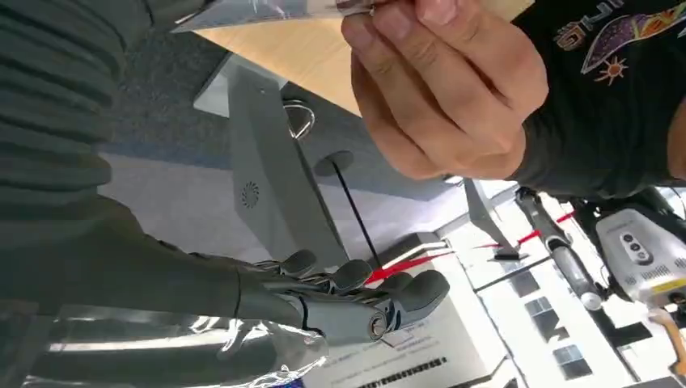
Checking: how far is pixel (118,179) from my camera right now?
Approx. 1.64 m.
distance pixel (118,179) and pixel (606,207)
Approx. 2.26 m.
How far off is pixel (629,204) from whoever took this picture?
Approx. 1.49 m.
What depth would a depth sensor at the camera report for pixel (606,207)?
Approx. 1.57 m.
